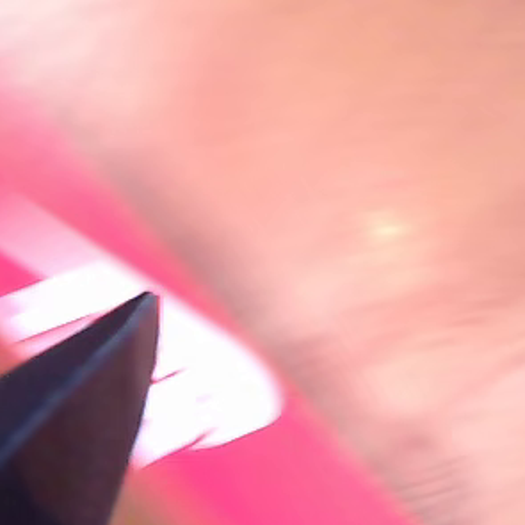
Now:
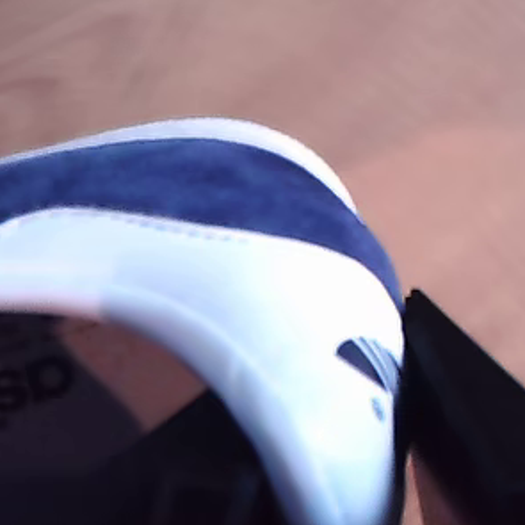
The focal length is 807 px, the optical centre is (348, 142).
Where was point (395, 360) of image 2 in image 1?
moved
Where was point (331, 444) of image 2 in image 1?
moved
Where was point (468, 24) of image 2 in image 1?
out of view
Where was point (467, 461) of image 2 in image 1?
on the gripper
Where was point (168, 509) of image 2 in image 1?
on the gripper
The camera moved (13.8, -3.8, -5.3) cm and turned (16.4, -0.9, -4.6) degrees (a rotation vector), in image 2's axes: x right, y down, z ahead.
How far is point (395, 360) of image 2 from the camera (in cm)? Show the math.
Same point in image 1: it moved, so can't triangulate
Depth ≈ 9.8 cm
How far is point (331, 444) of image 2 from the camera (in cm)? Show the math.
Same point in image 1: it moved, so can't triangulate
Depth ≈ 8.1 cm
